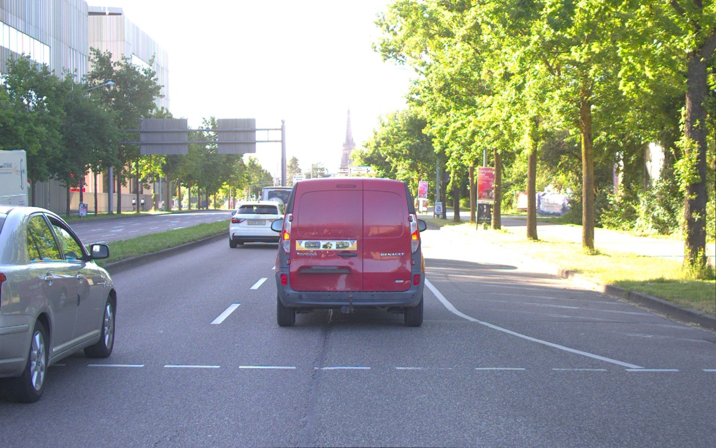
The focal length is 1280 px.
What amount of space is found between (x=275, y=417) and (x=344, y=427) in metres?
0.64

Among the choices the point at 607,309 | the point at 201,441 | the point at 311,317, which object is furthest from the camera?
the point at 607,309

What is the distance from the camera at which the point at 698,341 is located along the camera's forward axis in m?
14.4

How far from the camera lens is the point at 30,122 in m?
70.3

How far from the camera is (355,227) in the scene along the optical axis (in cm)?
1430

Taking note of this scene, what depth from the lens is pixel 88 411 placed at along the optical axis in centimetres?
931

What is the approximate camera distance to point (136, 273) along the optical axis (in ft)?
83.2

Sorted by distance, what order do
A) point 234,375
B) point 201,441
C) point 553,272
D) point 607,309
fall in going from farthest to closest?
point 553,272
point 607,309
point 234,375
point 201,441

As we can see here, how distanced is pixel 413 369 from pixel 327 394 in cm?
166

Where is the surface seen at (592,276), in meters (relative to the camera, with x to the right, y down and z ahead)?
(4.60, 1.10, 24.81)

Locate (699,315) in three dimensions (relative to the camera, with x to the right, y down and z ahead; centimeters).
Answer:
(449, 124, 1667)

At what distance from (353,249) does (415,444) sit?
20.1 ft

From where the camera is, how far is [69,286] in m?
10.0

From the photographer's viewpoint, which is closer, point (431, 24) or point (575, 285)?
point (575, 285)

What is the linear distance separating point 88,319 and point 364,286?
4.17m

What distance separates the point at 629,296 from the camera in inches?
825

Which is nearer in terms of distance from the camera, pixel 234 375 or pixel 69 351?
pixel 69 351

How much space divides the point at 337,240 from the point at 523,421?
17.8 ft

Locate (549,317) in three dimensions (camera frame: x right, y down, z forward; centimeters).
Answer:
(260, 131, 1715)

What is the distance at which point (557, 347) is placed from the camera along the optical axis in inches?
537

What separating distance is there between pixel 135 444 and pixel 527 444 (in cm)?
256

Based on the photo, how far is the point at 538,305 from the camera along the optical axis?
19.1 meters

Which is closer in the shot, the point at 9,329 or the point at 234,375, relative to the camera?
the point at 9,329
